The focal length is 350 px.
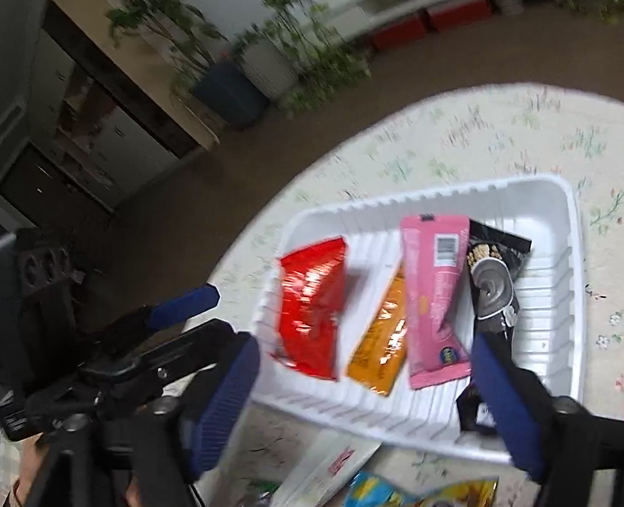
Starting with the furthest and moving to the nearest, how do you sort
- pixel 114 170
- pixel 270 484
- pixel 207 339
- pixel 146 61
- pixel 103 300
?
pixel 114 170 > pixel 103 300 > pixel 146 61 > pixel 270 484 > pixel 207 339

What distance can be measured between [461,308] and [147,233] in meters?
3.087

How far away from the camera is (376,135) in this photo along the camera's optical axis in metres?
0.419

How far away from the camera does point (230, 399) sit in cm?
8.9

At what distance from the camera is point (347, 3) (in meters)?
1.450

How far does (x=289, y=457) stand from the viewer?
0.836 feet

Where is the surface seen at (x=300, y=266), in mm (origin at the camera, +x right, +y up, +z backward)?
(-10, -11, -290)

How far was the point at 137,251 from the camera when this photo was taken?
2.788 m

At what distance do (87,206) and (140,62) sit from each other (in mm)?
2858

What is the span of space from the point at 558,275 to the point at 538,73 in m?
1.176

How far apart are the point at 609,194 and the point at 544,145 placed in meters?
0.083

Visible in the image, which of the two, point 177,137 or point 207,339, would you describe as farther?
point 177,137

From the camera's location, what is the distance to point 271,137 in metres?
2.022

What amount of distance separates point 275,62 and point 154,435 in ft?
7.421

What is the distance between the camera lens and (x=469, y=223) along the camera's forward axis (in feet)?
0.702

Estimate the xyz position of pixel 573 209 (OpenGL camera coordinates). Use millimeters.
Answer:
(168, 29, -175)

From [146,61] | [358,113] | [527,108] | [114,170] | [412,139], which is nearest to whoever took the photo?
[527,108]

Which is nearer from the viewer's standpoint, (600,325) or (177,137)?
(600,325)

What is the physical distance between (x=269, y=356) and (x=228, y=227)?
4.988ft

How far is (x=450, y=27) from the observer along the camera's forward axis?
1441 millimetres

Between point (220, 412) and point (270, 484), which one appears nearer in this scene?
point (220, 412)

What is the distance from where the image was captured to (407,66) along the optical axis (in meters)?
1.485

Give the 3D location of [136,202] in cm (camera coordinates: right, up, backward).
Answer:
(-226.9, 62.3, -397.6)
